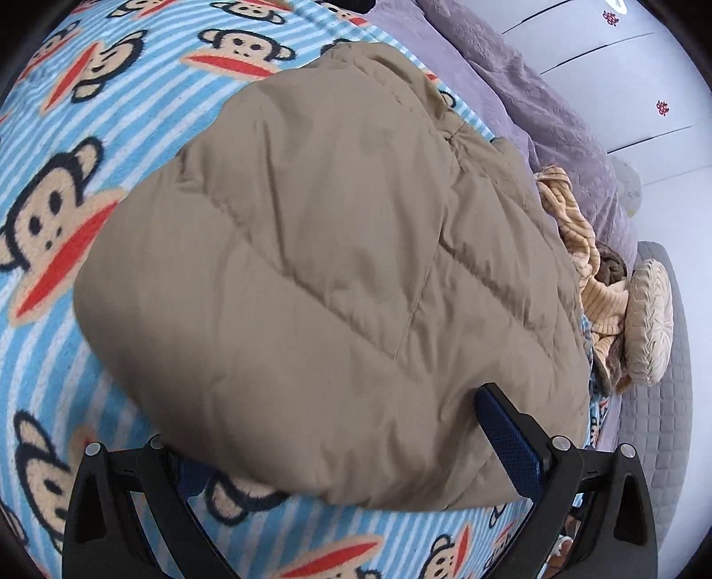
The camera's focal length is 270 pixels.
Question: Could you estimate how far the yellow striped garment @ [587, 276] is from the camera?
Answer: Approximately 45.1 cm.

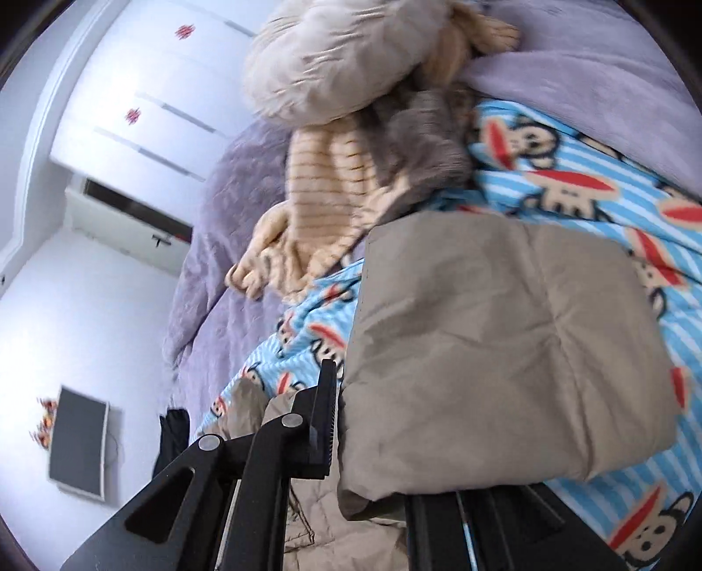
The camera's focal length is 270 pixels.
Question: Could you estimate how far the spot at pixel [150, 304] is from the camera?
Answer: Approximately 217.2 cm.

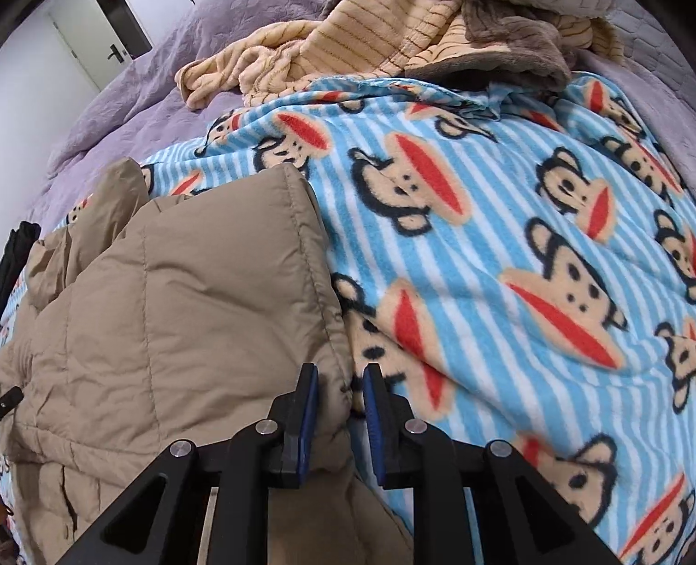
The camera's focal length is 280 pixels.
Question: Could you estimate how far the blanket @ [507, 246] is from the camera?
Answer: Approximately 12.8 cm.

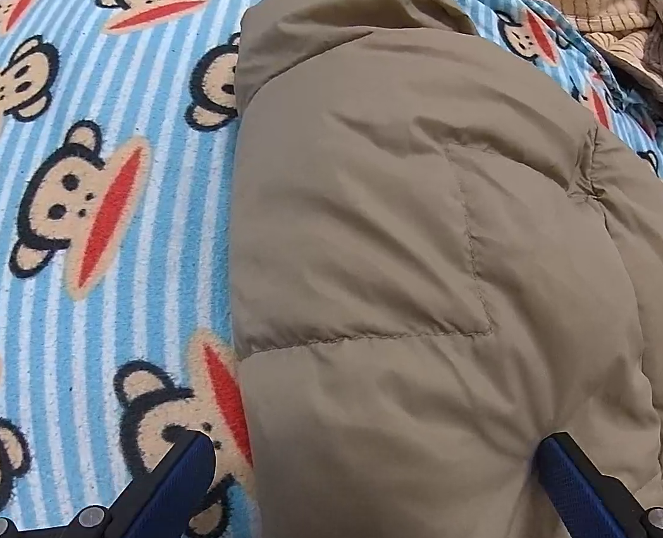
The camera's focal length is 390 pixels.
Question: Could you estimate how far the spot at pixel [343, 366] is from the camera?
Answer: Approximately 9.3 cm.

